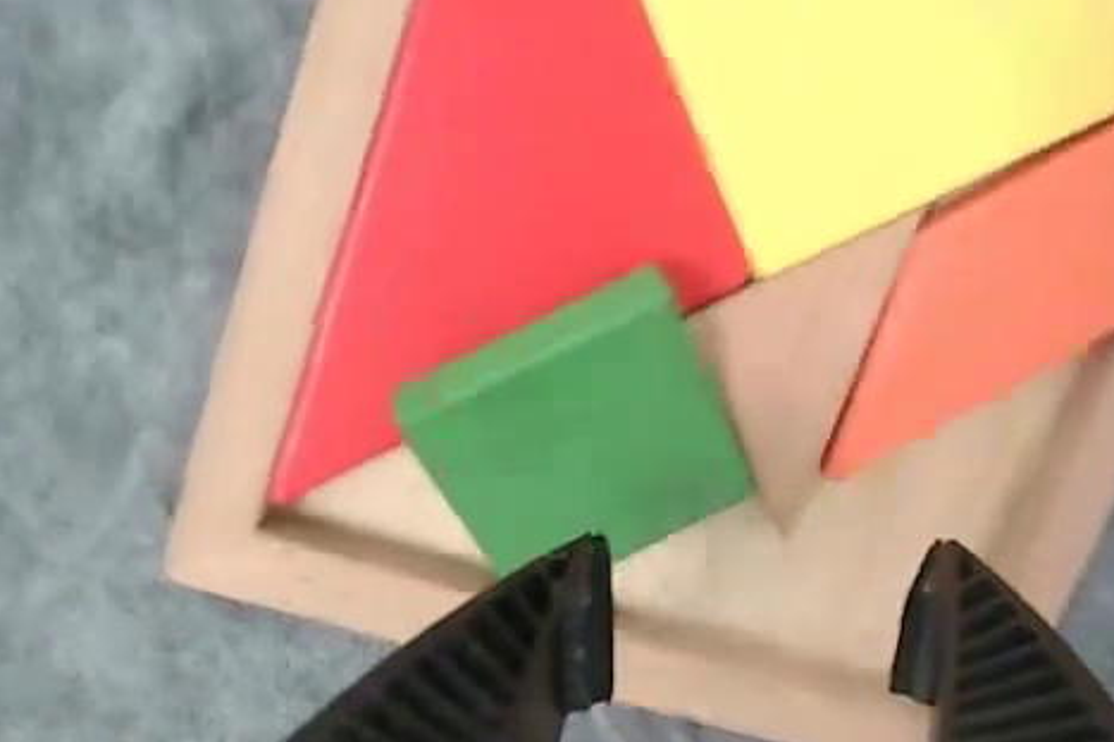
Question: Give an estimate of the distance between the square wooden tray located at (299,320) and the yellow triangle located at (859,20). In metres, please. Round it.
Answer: About 0.08 metres.

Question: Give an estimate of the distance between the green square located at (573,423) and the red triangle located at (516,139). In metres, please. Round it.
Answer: About 0.03 metres.

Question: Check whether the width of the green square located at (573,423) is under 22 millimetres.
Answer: No.

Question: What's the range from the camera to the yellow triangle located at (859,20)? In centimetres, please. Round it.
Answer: About 13 centimetres.

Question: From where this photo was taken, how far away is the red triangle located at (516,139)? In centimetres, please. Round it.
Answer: About 13 centimetres.

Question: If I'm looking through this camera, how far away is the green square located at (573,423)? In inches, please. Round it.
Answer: About 5 inches.

